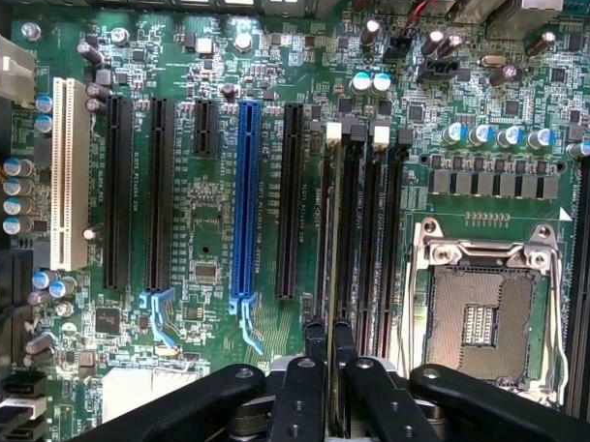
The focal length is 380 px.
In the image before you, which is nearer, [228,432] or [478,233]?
[228,432]

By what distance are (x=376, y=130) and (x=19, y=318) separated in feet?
0.607

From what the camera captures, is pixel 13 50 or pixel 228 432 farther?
pixel 13 50

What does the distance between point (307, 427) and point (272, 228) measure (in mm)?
114

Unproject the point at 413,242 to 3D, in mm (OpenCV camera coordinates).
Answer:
(56, 10, 181)

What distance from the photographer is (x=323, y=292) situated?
183mm

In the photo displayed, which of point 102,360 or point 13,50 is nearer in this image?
point 13,50

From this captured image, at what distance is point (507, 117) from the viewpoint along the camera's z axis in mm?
181

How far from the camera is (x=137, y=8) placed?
7.04 inches

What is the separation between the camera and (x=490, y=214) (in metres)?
0.182

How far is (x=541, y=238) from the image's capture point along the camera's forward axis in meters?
0.182

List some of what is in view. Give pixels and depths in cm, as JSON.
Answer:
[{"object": "ram", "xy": [328, 233], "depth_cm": 18.2}, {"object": "white latches", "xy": [333, 134], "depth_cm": 16.3}, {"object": "CPU socket", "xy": [486, 314], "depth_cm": 18.3}]

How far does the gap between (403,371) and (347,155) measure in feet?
0.355

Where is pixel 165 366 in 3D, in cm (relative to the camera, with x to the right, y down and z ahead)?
(-6.4, 7.2, 18.7)

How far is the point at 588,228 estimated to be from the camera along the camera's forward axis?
177 mm

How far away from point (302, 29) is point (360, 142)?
6.4 cm

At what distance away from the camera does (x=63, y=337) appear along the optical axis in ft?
0.613

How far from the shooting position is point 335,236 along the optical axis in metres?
0.180
